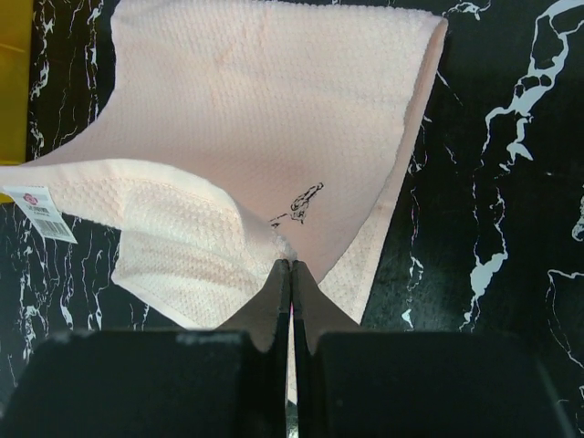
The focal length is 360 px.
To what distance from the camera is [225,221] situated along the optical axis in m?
0.17

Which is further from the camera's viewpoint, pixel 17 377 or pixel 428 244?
pixel 17 377

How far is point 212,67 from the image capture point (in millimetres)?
263

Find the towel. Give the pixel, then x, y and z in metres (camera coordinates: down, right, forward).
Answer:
(275, 101), at (-0.082, -0.014, 0.243)

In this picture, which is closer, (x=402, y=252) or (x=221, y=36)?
(x=402, y=252)

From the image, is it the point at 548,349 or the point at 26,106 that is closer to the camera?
the point at 548,349

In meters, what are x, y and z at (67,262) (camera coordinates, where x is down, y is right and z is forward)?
(0.045, -0.259, 0.403)

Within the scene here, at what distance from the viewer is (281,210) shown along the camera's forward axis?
223 mm

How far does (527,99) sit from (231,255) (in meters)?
0.17

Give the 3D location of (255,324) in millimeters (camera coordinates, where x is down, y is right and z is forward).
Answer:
(23, -9, 82)

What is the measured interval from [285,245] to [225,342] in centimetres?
12.0

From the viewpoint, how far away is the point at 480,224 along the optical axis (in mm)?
201

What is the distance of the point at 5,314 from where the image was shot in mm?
485

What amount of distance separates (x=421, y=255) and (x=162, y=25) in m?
0.26

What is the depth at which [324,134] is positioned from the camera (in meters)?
0.23

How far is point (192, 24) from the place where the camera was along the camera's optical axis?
26.6 centimetres

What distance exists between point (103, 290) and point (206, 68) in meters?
0.26

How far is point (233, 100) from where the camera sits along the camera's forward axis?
10.15 inches
